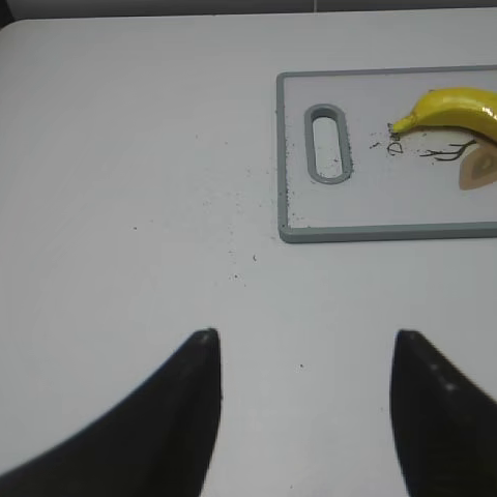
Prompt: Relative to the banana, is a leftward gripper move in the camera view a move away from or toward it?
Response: away from

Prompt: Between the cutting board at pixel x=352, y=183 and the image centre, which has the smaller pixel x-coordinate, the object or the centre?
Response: the centre

